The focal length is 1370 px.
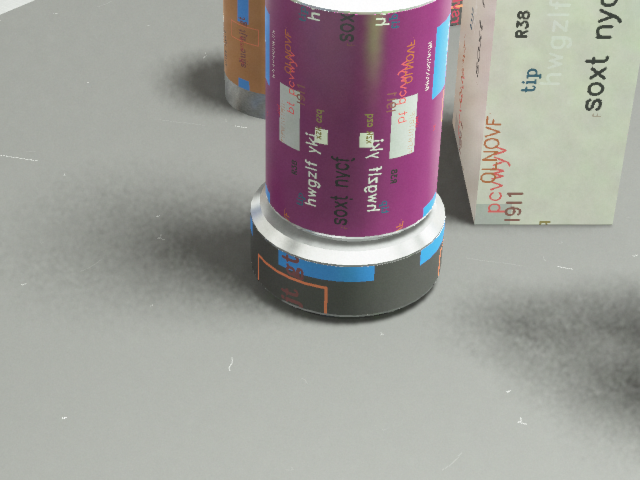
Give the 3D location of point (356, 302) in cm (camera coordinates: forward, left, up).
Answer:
(57.7, -1.5, -2.6)

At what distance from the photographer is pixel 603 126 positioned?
619 mm

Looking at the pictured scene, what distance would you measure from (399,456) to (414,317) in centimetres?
8.6

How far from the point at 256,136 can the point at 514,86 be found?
16.0cm

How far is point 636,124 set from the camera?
28.76 inches

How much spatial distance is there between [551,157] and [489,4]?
0.077 m

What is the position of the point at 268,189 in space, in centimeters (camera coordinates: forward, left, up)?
(58.4, 2.2, 2.1)

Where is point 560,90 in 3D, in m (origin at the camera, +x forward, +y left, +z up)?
(0.608, -0.106, 0.066)

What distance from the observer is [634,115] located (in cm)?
73.9

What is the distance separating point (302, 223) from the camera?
0.570 metres

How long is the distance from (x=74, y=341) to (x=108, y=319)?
0.019m

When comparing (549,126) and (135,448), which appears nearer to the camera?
(135,448)

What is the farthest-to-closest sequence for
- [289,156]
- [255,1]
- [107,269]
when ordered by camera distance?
[255,1] > [107,269] > [289,156]

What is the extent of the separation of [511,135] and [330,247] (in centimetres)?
10.9

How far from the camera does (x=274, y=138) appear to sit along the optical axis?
56.3cm

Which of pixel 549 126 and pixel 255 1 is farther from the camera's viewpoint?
pixel 255 1

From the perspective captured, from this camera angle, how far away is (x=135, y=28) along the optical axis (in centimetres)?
81.4

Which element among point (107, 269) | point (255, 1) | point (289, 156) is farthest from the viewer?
point (255, 1)

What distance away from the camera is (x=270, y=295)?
599 millimetres

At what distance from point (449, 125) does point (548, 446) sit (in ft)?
0.807

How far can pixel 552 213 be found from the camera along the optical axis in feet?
2.115

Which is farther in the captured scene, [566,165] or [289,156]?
[566,165]

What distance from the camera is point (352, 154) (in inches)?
21.42
